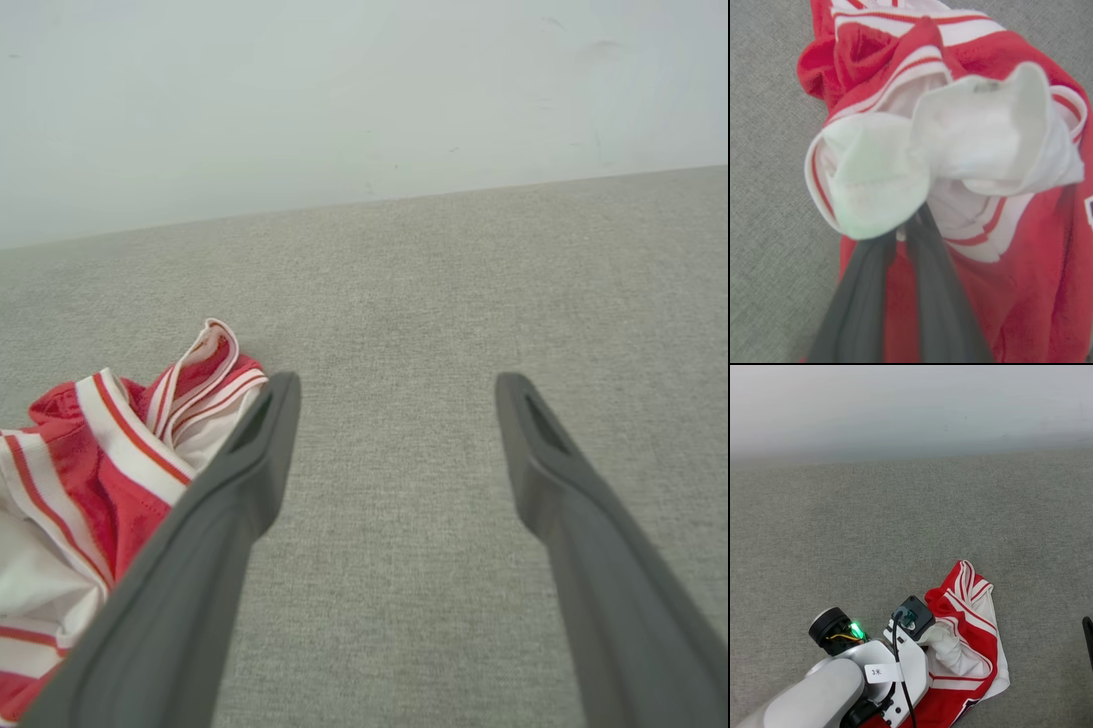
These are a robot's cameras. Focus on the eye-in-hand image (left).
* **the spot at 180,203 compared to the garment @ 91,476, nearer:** The garment @ 91,476
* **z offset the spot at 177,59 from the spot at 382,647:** 35.8 centimetres
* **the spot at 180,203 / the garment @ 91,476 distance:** 53.9 centimetres
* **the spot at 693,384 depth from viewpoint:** 22.7 centimetres
